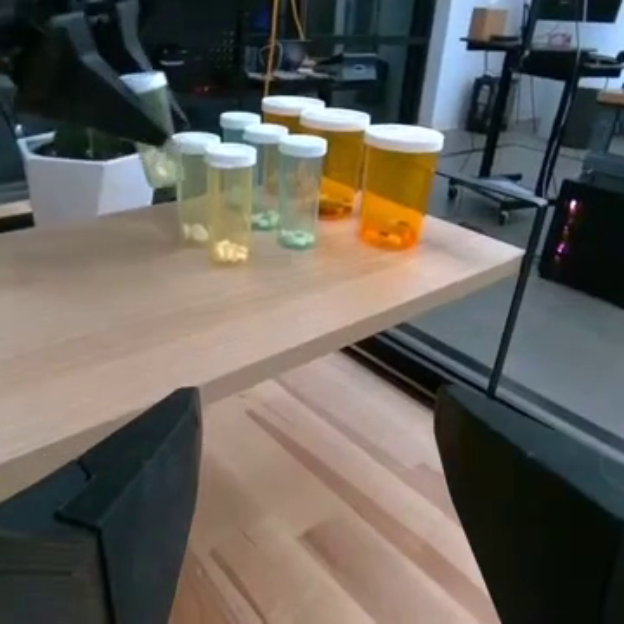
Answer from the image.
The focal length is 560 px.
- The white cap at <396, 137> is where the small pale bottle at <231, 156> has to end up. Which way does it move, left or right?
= right
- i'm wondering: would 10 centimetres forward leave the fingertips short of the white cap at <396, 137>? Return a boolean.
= true
